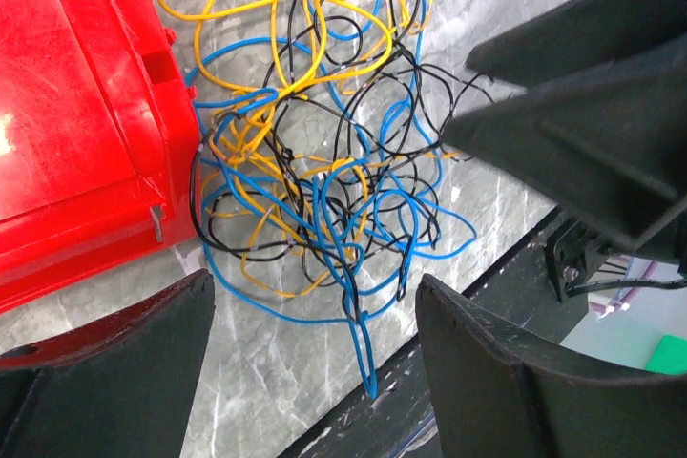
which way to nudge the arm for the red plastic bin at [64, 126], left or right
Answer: Left.
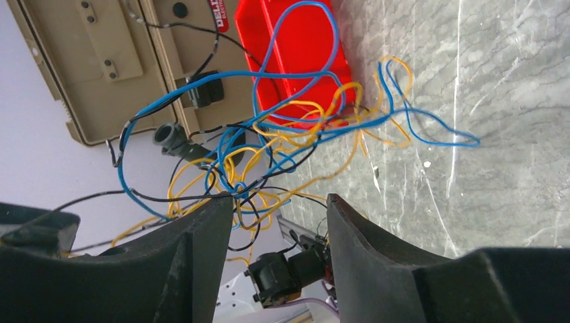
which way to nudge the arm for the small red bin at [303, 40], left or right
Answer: Right.
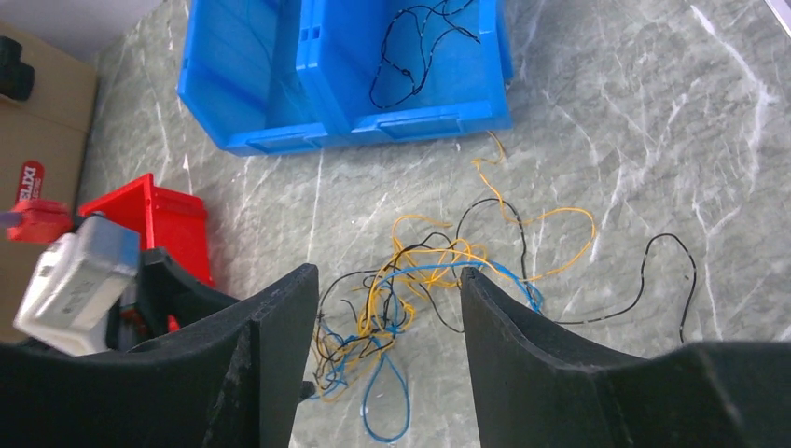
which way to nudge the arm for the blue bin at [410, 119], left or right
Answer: Right.
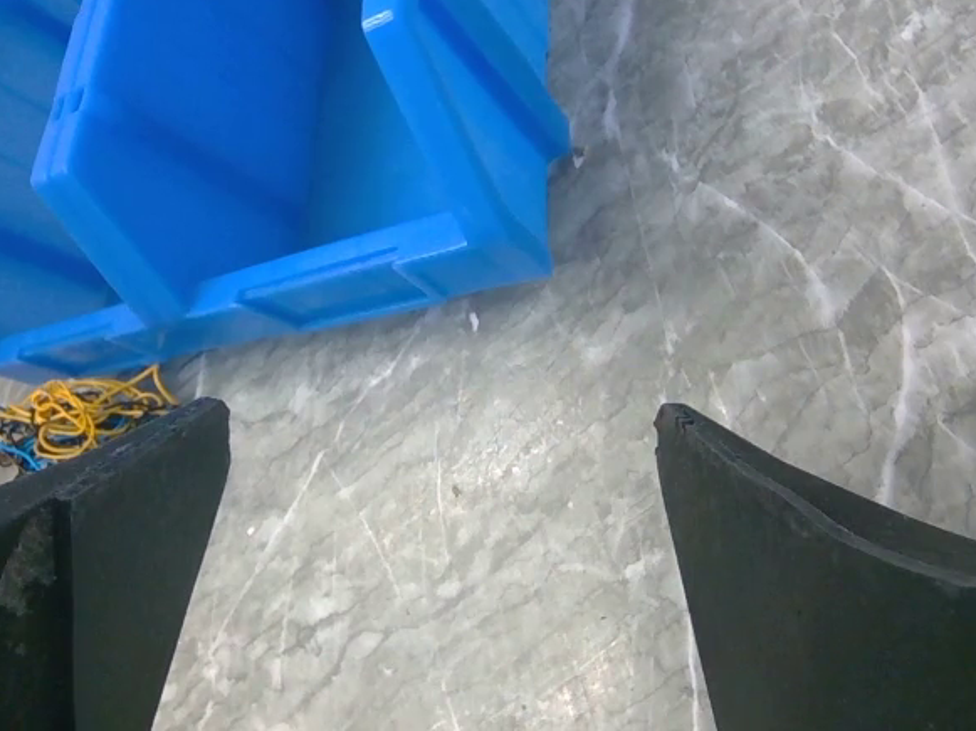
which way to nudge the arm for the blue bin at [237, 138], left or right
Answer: Left.
